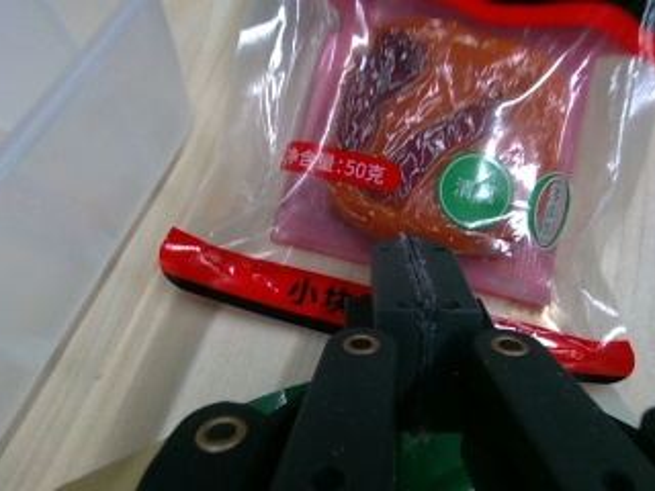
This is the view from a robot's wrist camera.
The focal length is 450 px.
<question>Could you figure out which of point column 525, row 356 and point column 617, row 207 is farther away? Reply in plain English.</question>
<answer>Farther: point column 617, row 207</answer>
<question>Tell me the distance from the viewpoint to point column 160, row 242. Reply in plain English.</question>
<answer>Close to 12.4cm.</answer>
<question>Tell me how far into the scene point column 168, row 66 sits, measured from the camera. Reply in plain English.</question>
<answer>Looks like 11.1cm.</answer>
<question>I'd like the distance from the camera to point column 5, row 54. Reply in plain English.</question>
<answer>Roughly 15.6cm.</answer>
